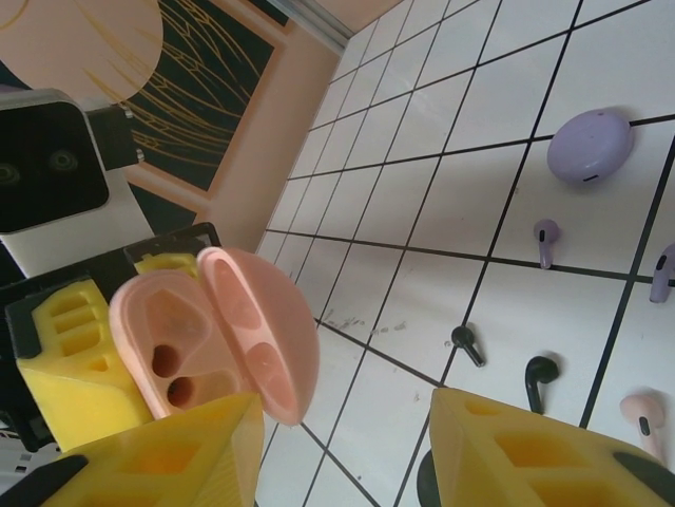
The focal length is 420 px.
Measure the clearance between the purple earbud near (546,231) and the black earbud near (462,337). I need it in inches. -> 2.5 inches
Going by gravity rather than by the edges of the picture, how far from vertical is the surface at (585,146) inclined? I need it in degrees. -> 84°
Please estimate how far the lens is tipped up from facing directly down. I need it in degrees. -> 62°
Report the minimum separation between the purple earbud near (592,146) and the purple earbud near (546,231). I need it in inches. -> 1.0 inches
